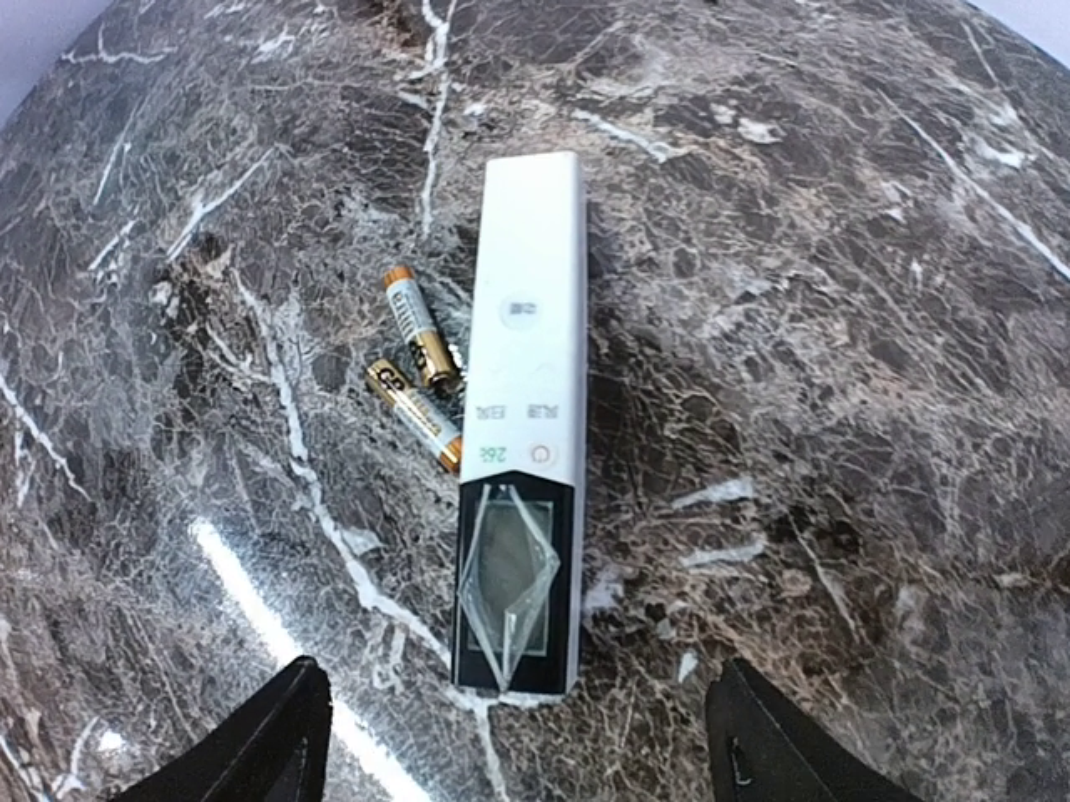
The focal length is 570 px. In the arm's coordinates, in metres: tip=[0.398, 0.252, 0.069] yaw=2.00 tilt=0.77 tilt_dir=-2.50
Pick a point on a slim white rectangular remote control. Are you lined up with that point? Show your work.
Slim white rectangular remote control: pixel (525, 401)
Spot straight below the gripper: (549, 666)
Error right in the image ≈ -0.005 m
Error up in the image ≈ 0.064 m
Image right, in the arm's axes = (cos(yaw), sin(yaw)) = (cos(2.00), sin(2.00)) = (-0.416, 0.909)
Image up, in the arm's axes = (-sin(yaw), cos(yaw)) = (-0.909, -0.416)
Move = error right × image right + error up × image up = -0.005 × (-0.416, 0.909) + 0.064 × (-0.909, -0.416) = (-0.056, -0.031) m
New position = tip + move = (0.398, 0.252) + (-0.056, -0.031) = (0.342, 0.221) m
Distance to move = √((-0.056)² + (-0.031)²) = 0.064 m
Lined up (within 0.02 m)? 0.064 ≥ 0.02, so no
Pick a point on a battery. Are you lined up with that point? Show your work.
Battery: pixel (410, 405)
Spot straight below the gripper: (549, 666)
Error right in the image ≈ -0.043 m
Error up in the image ≈ 0.071 m
Image right, in the arm's axes = (cos(yaw), sin(yaw)) = (cos(2.00), sin(2.00)) = (-0.416, 0.909)
Image up, in the arm's axes = (-sin(yaw), cos(yaw)) = (-0.909, -0.416)
Move = error right × image right + error up × image up = -0.043 × (-0.416, 0.909) + 0.071 × (-0.909, -0.416) = (-0.047, -0.069) m
New position = tip + move = (0.398, 0.252) + (-0.047, -0.069) = (0.351, 0.183) m
Distance to move = √((-0.047)² + (-0.069)²) = 0.083 m
Lined up (within 0.02 m)? 0.083 ≥ 0.02, so no
